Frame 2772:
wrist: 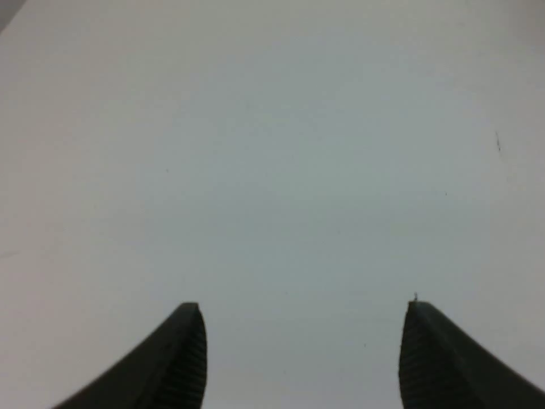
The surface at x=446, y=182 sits 12 inches from the camera.
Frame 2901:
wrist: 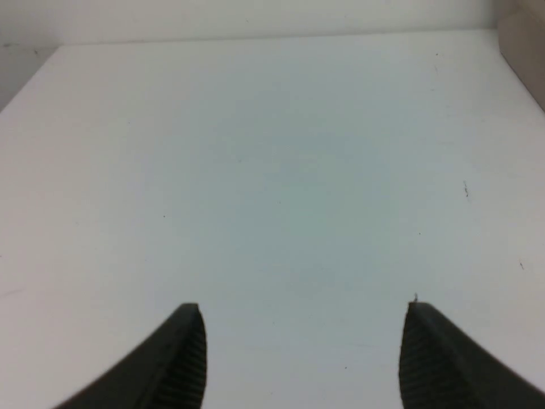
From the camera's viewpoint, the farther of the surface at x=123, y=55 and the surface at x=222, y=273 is the surface at x=123, y=55.
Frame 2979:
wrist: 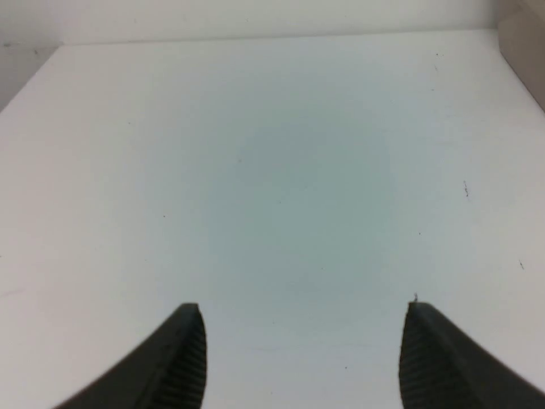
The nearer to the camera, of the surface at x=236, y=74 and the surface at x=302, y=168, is the surface at x=302, y=168.
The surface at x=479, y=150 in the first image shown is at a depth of 12 inches.
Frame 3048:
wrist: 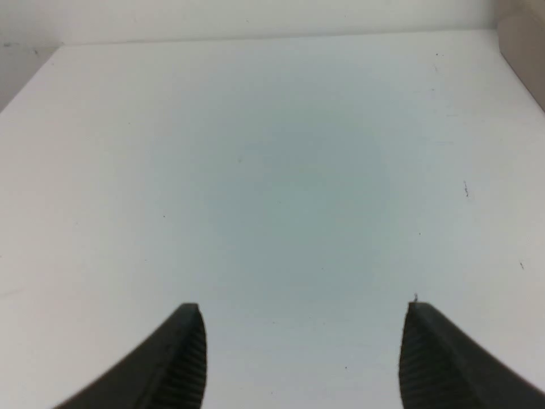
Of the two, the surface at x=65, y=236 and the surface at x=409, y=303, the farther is the surface at x=65, y=236.
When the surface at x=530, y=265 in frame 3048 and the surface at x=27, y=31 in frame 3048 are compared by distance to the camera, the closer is the surface at x=530, y=265 in frame 3048.
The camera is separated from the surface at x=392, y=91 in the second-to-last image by 18 inches.
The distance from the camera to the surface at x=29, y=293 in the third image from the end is 12 inches.
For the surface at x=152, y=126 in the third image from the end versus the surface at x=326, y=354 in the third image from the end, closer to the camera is the surface at x=326, y=354 in the third image from the end.
